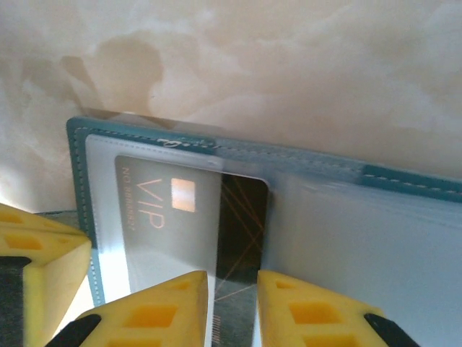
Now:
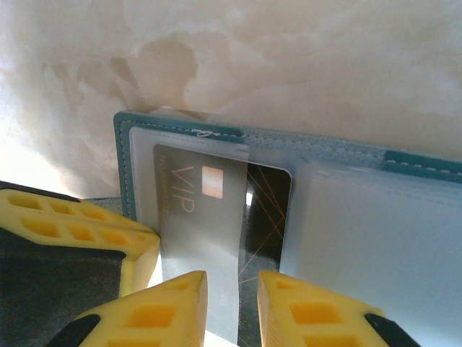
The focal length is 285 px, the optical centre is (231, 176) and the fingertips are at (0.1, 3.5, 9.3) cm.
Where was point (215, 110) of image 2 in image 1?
[184, 118]
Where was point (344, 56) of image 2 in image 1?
[322, 66]
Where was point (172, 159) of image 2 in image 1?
[137, 171]
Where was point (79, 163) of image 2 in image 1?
[27, 172]
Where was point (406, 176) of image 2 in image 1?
[382, 191]
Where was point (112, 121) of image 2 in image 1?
[65, 127]
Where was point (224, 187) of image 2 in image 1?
[197, 200]
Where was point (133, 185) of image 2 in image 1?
[92, 198]
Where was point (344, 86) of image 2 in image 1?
[322, 97]
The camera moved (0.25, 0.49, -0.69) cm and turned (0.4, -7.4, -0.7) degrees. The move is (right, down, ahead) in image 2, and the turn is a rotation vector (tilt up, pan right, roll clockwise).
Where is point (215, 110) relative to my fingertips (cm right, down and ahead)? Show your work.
Same point in image 1: (184, 118)
Lens distortion: small
With the camera's turn undone = (184, 118) rotated by (-0.4, 7.4, 0.7) degrees = (222, 120)
Shift in y = 120 - 110 = 10 px
Pixels from centre = 120 - 176 = -56 px
Depth = (focal length * move down - pixels from centre * move ahead) / shift = (285 * 0.49 - (-56) * (-0.69)) / 10 = (139.65 - 38.64) / 10 = 101.01 / 10 = 10.1 cm
Right of the camera = (x - centre x) * depth / focal length = (215 - 231) * 10.1 / 285 = -0.6 cm
Down from the camera = (y - centre y) * depth / focal length = (110 - 176) * 10.1 / 285 = -2.3 cm
Offset = (right, down, depth) - fingertips = (-0.6, -2.3, 10.1) - (0.1, 3.5, 9.3) = (-0.7, -5.8, 0.8) cm
Between the fingers? no
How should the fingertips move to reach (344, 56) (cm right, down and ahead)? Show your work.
Same point in image 1: (322, 66)
Lens distortion: small
With the camera's turn undone = (322, 66) rotated by (-0.4, 7.4, 0.7) degrees = (366, 64)
Shift in x = 366 - 344 = 22 px
Pixels from centre = 366 - 231 = 135 px
Depth = (focal length * move right - pixels from centre * move ahead) / shift = (285 * 0.25 - 135 * (-0.69)) / 22 = (71.25 - (-93.15)) / 22 = 164.4 / 22 = 7.5 cm
Right of the camera = (x - centre x) * depth / focal length = (344 - 231) * 7.5 / 285 = 3.0 cm
Down from the camera = (y - centre y) * depth / focal length = (56 - 176) * 7.5 / 285 = -3.2 cm
Offset = (right, down, depth) - fingertips = (3.0, -3.2, 7.5) - (0.1, 3.5, 9.3) = (2.9, -6.7, -1.8) cm
Between the fingers? no
